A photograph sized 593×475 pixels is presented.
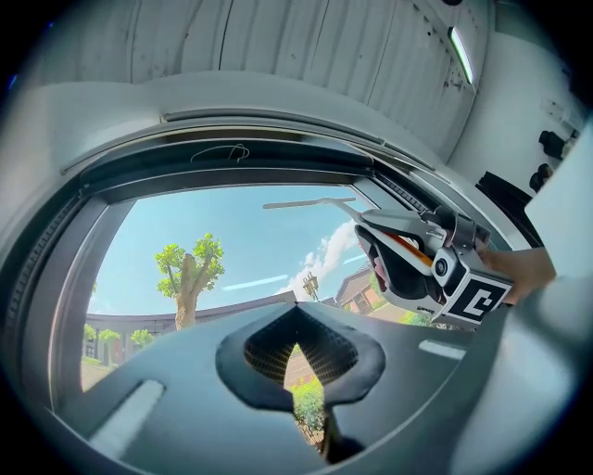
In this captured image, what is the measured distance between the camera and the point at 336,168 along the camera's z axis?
31.9 cm

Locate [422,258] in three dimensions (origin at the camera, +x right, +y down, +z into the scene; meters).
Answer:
(0.140, 0.027, 0.126)

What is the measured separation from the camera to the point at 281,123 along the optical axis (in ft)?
0.68

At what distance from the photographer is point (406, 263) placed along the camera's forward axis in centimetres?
13.7

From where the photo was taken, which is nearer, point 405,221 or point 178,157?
point 405,221

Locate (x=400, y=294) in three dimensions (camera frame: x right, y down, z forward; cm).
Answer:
(11.1, 6.4, 12.4)

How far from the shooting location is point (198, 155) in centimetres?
20.5

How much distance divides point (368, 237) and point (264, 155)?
23.9 centimetres

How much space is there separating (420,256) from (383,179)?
31.1 centimetres

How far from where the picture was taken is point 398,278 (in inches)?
5.23

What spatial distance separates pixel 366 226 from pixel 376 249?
0.104 feet

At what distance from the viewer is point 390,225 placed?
5.88 inches

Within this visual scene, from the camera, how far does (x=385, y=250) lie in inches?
6.13

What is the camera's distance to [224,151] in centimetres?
22.3

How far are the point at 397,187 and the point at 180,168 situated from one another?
19.42 inches

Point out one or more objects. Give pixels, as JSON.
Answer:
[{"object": "blade", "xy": [310, 202]}]
